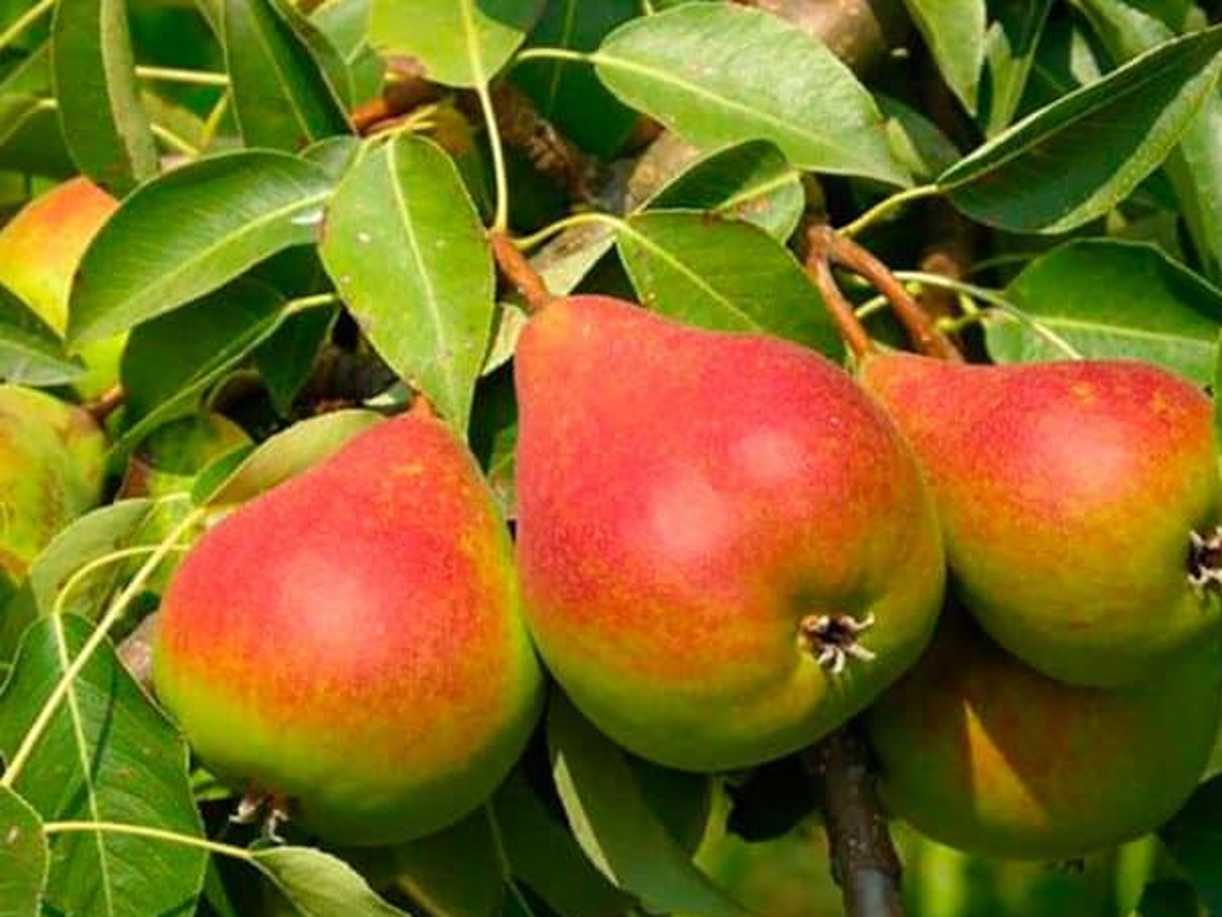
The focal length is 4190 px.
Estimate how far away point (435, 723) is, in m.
0.688
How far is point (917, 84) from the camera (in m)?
0.855
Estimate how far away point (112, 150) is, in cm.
80.0
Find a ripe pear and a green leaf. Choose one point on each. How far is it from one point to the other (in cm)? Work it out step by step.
Ripe pear: at (715, 535), depth ≈ 67.2 cm
Green leaf: at (415, 270), depth ≈ 72.5 cm
Difference across the image ≈ 6.9 cm
Depth difference = 72.5 - 67.2 = 5.3 cm
Straight-line distance = √(difference across the image² + depth difference²) = √(6.9² + 5.3²) = 8.7 cm
